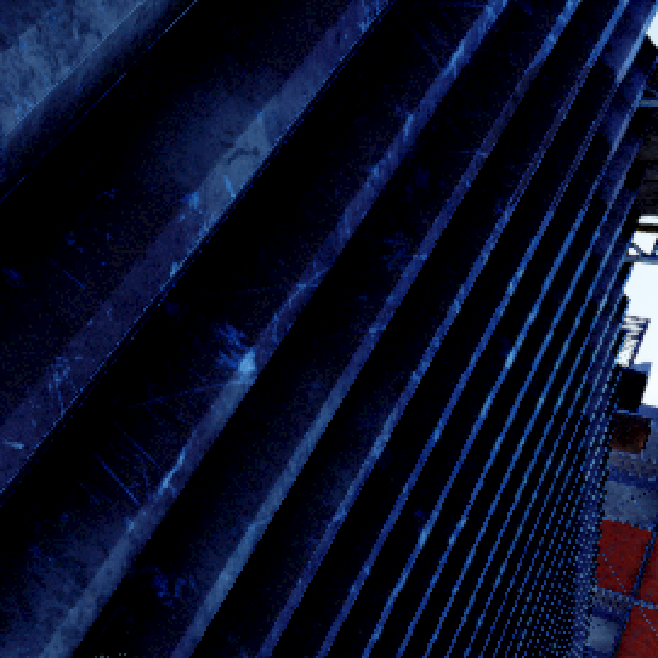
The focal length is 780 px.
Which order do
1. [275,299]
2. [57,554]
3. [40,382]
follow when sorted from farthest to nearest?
[275,299] → [57,554] → [40,382]

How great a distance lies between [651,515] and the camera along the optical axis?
42707 millimetres

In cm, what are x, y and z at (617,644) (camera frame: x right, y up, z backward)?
(1289, -1414, -3335)

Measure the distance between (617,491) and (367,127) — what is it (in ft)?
144

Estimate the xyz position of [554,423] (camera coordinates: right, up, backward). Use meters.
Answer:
(1.90, -0.85, -6.68)

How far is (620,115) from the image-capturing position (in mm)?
6112

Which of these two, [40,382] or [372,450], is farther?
[372,450]

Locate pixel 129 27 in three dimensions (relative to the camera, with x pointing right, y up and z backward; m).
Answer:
(-0.42, 0.60, -1.75)

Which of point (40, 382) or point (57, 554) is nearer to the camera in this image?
point (40, 382)

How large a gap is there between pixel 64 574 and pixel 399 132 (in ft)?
6.16

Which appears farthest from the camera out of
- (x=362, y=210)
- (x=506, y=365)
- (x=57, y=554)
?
(x=506, y=365)

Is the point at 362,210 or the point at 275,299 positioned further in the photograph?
the point at 362,210

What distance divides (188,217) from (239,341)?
44 cm

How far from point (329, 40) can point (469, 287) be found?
173 centimetres

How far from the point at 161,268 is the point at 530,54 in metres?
2.73

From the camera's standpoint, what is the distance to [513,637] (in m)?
6.97

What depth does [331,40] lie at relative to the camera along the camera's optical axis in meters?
2.39

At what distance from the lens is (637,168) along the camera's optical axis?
7.25 metres

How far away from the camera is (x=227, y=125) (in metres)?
2.07

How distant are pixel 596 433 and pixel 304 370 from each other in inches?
256

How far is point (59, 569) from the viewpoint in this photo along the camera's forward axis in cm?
176

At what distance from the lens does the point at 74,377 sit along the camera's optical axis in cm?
166

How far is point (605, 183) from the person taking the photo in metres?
6.36
